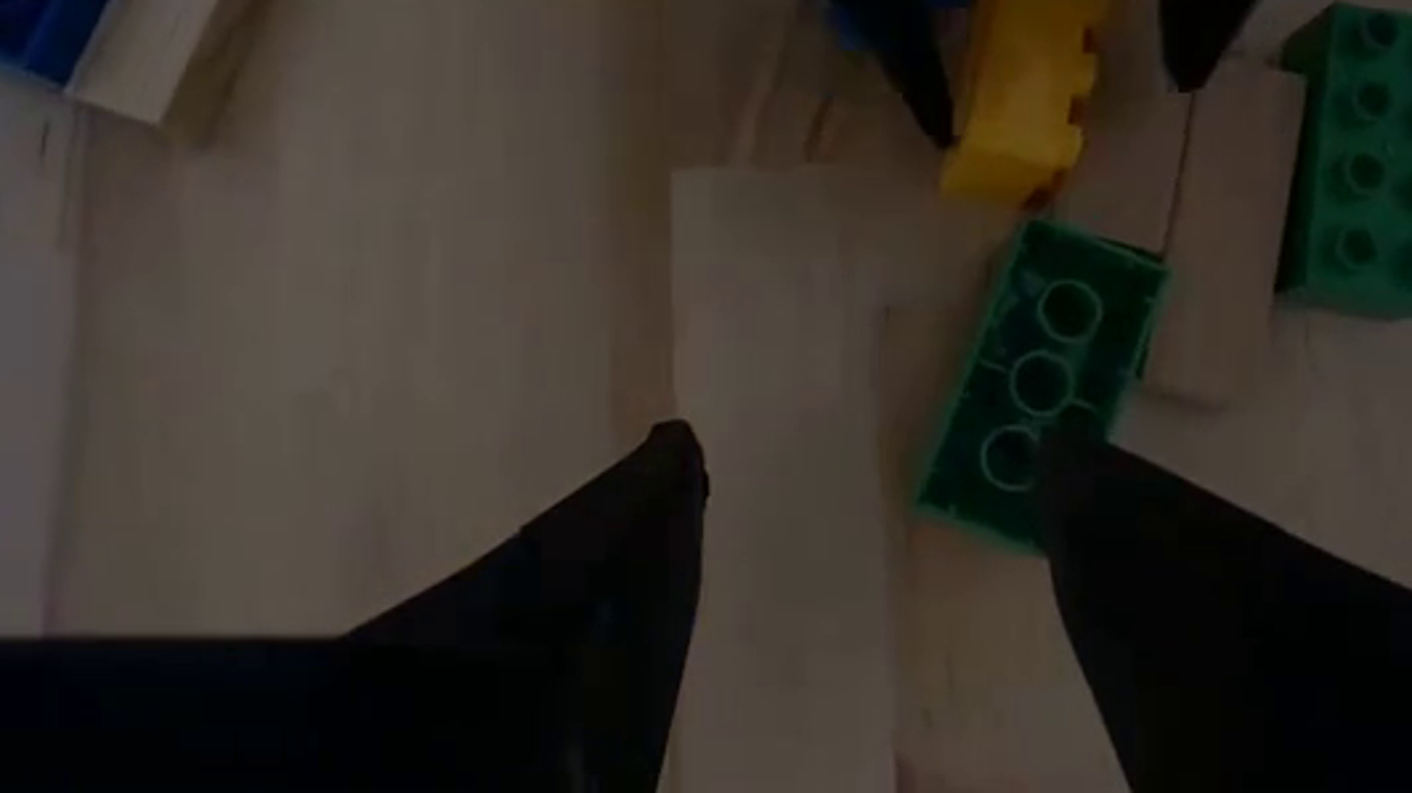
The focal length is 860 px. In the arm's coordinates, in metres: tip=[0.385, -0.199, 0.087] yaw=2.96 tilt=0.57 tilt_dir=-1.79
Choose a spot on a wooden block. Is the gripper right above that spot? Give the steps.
Wooden block: at (173, 38)
Going straight down, the gripper lands at: (841, 493)
Gap right in the image ≈ -0.150 m
Gap up in the image ≈ 0.101 m
Image right, in the arm's axes = (cos(yaw), sin(yaw)) = (cos(2.96), sin(2.96)) = (-0.984, 0.181)
Image up, in the arm's axes = (-sin(yaw), cos(yaw)) = (-0.181, -0.984)
Move = gap right × image right + gap up × image up = -0.150 × (-0.984, 0.181) + 0.101 × (-0.181, -0.984) = (0.129, -0.127) m
Target = tip + move = (0.385, -0.199) + (0.129, -0.127) = (0.514, -0.326) m
Length of the move = √(0.129² + (-0.127)²) = 0.181 m
Lined up (within 0.02 m)? 0.181 ≥ 0.02, so no
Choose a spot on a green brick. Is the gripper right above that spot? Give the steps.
Green brick: at (1370, 253)
Going straight down, the gripper lands at: (841, 493)
Gap right in the image ≈ 0.109 m
Gap up in the image ≈ 0.048 m
Image right, in the arm's axes = (cos(yaw), sin(yaw)) = (cos(2.96), sin(2.96)) = (-0.984, 0.181)
Image up, in the arm's axes = (-sin(yaw), cos(yaw)) = (-0.181, -0.984)
Move = gap right × image right + gap up × image up = 0.109 × (-0.984, 0.181) + 0.048 × (-0.181, -0.984) = (-0.116, -0.028) m
Target = tip + move = (0.385, -0.199) + (-0.116, -0.028) = (0.269, -0.227) m
Length of the move = √((-0.116)² + (-0.028)²) = 0.119 m
Lined up (within 0.02 m)? 0.119 ≥ 0.02, so no
